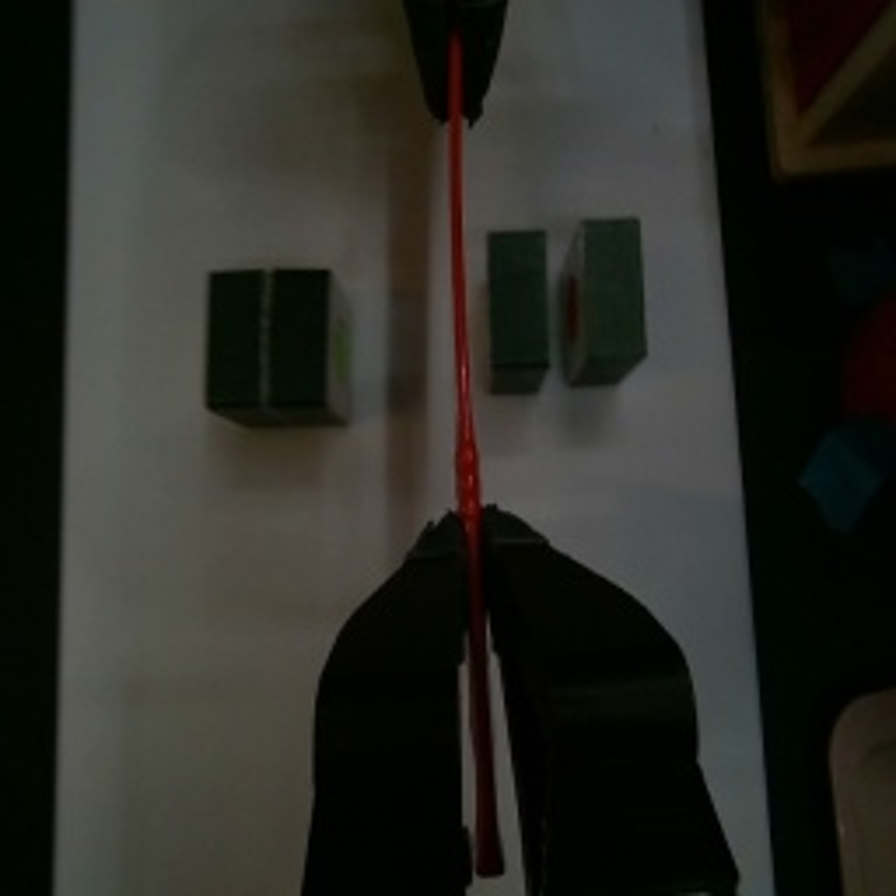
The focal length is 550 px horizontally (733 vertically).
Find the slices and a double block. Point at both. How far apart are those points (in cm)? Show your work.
Slices: pixel (519, 309), depth ~ 18.0 cm
Double block: pixel (274, 344), depth ~ 17.3 cm
Offset across the image ~ 7.9 cm
Depth offset = 18.0 - 17.3 = 0.7 cm
Distance = sqrt(offset across the image**2 + depth offset**2) = sqrt(7.9**2 + 0.7**2) = 7.9 cm
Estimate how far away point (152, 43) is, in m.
0.23
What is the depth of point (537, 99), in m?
0.22
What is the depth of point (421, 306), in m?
0.21
